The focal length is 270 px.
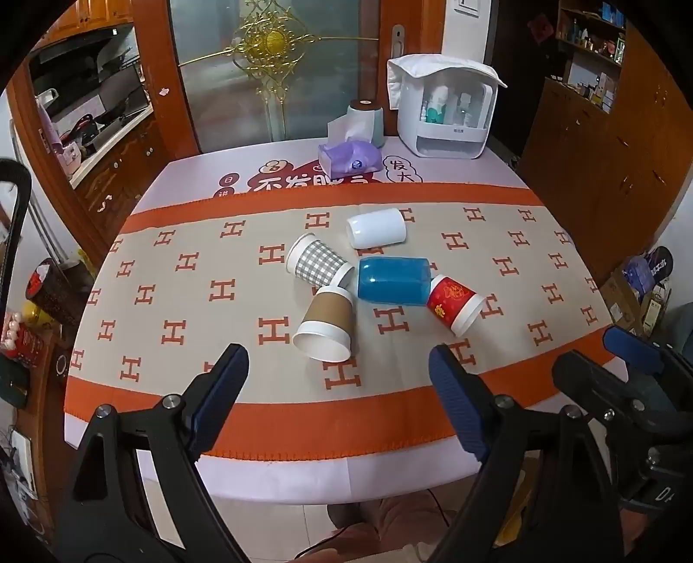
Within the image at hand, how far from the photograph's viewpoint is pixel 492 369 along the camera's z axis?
0.332m

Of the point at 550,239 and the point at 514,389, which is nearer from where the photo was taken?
the point at 514,389

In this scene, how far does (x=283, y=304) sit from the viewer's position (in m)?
0.405

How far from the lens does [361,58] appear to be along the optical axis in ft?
2.045

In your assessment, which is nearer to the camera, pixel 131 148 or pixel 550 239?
pixel 550 239

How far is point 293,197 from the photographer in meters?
0.571

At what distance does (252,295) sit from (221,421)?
1.142ft

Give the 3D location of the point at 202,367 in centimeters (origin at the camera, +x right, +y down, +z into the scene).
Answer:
(-20.1, 14.0, 33.6)

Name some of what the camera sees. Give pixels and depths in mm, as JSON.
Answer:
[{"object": "brown cup", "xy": [327, 320], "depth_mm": 319}, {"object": "grey checked cup", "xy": [318, 262], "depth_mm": 381}, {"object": "cloth", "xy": [173, 303], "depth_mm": 400}, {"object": "table", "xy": [302, 467], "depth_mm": 261}, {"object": "white cup", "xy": [377, 228], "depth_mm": 442}, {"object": "white organiser", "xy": [446, 113], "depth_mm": 603}]

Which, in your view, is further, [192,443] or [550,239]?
[550,239]

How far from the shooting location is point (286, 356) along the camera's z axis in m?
0.354

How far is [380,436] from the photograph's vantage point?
28.5cm

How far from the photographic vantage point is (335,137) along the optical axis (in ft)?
1.852

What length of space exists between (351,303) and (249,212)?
323mm

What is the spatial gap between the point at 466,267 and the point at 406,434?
0.307 m

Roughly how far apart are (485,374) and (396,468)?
184 millimetres

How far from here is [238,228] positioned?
1.680 feet

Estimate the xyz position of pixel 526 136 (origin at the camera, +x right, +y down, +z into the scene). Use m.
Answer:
(2.074, -1.513, 2.134)
